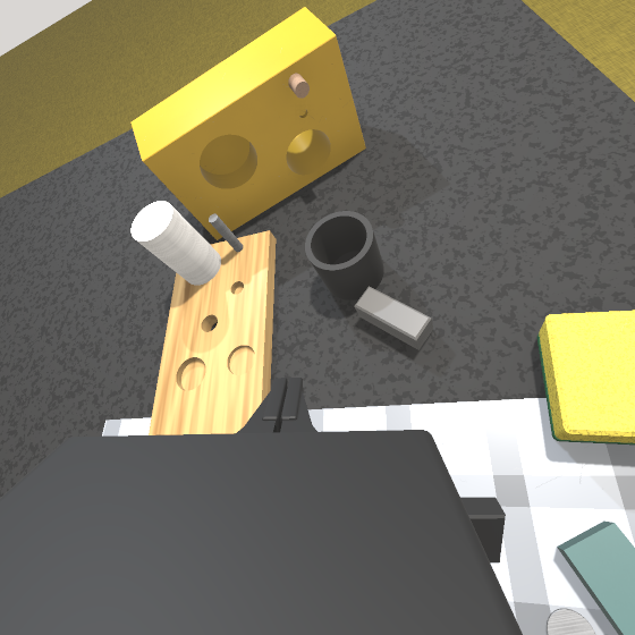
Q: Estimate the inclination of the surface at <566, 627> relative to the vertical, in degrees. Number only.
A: 90
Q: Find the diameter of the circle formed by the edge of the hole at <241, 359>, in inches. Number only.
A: 0.9
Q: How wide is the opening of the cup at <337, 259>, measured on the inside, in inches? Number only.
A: 1.6
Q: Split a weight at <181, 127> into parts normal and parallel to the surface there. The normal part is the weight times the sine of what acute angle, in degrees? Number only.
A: 89
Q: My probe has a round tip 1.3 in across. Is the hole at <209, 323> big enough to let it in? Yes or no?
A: No
